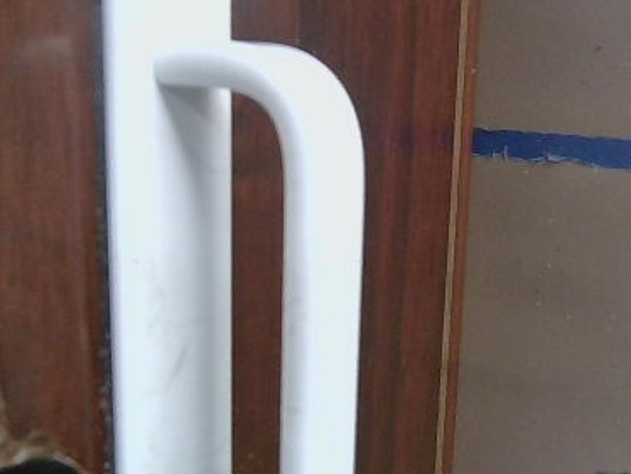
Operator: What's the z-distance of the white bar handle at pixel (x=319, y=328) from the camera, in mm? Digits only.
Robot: 119
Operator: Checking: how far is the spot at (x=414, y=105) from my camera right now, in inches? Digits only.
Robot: 8.9
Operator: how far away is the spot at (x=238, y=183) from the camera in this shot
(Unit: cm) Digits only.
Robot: 15.5
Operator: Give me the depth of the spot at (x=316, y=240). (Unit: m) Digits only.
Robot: 0.117
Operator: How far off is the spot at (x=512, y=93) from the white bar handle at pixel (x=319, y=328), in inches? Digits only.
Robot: 6.6
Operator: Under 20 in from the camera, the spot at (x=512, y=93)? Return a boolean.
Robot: true
